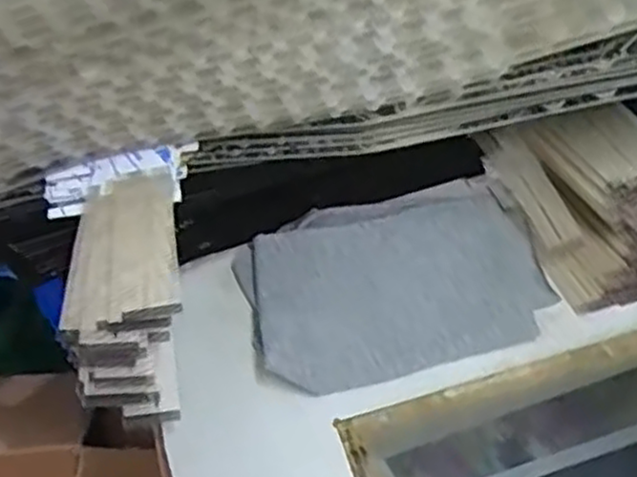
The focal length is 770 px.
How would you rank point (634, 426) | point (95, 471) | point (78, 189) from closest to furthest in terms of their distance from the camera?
point (634, 426) < point (78, 189) < point (95, 471)

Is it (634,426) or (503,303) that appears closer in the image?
(634,426)

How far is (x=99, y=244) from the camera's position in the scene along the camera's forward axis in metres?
0.361

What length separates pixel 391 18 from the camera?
371mm

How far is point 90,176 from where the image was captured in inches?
15.30

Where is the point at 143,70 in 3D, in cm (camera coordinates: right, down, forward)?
(-8.0, -7.7, 35.1)

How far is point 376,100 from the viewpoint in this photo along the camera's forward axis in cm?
38.8

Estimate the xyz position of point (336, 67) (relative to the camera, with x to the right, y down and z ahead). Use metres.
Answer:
(0.009, -0.083, 0.374)

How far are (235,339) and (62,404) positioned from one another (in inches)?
32.82

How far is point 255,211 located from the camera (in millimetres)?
439

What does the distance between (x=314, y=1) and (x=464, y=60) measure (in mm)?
82

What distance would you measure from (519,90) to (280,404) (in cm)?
19.6

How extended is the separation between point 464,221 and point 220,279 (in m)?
0.145

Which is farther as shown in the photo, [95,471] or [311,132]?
[95,471]

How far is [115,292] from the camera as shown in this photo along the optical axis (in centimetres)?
33.6

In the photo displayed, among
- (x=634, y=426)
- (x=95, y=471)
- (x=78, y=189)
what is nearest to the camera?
(x=634, y=426)

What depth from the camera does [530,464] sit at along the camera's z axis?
0.343 metres

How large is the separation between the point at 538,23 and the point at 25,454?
0.947 metres

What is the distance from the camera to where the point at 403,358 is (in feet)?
1.276

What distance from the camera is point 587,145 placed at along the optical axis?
1.378 feet

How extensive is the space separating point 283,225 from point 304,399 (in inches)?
4.55

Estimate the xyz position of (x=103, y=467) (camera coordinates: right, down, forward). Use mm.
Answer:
(-294, 314, 1047)

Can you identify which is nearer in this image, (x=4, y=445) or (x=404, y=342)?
(x=404, y=342)
